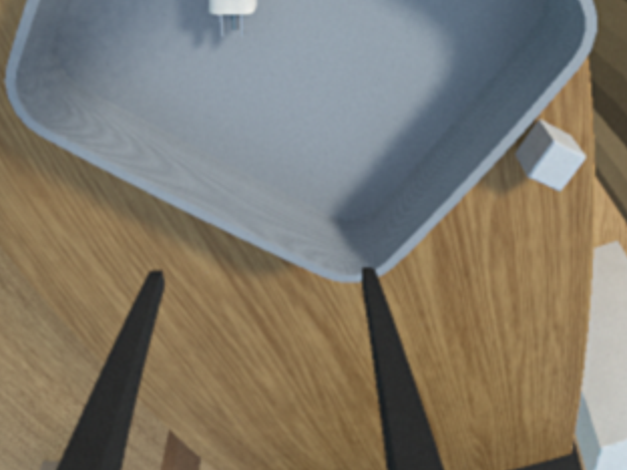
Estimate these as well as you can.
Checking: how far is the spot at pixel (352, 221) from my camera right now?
Looks like 17in.

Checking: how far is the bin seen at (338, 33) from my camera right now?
Looks like 13in.

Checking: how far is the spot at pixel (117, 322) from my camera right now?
Looks like 21in.

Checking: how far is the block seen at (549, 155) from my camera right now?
Looks like 14in.

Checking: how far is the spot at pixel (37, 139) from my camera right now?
Looks like 15in.

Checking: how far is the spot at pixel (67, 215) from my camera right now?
Looks like 17in.

